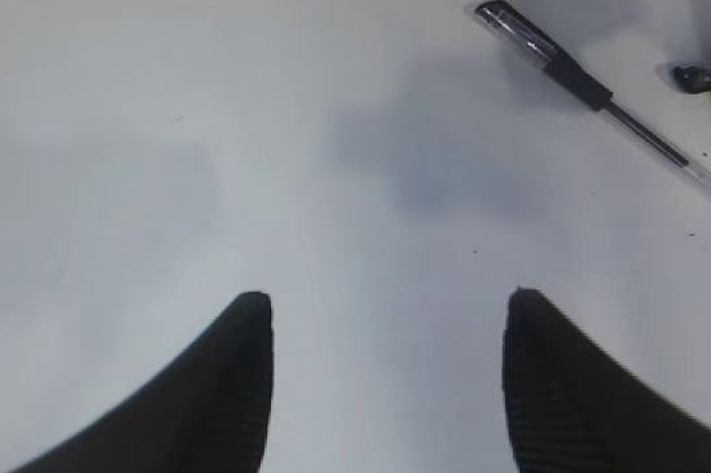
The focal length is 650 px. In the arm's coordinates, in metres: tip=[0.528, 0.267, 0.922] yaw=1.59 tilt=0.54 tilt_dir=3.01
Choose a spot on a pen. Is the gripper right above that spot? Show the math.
Pen: pixel (499, 15)
Where the gripper would land: (349, 304)
Error right in the image ≈ 0.061 m
Error up in the image ≈ 0.123 m
Image right, in the arm's axes = (cos(yaw), sin(yaw)) = (cos(1.59), sin(1.59)) = (-0.019, 1.000)
Image up, in the arm's axes = (-sin(yaw), cos(yaw)) = (-1.000, -0.019)
Move = error right · image right + error up · image up = 0.061 · (-0.019, 1.000) + 0.123 · (-1.000, -0.019) = (-0.124, 0.059) m
Goal = tip + move = (0.528, 0.267) + (-0.124, 0.059) = (0.404, 0.326) m
Distance to move = √((-0.124)² + 0.059²) = 0.137 m
Lined up (within 0.02 m)? 0.137 ≥ 0.02, so no
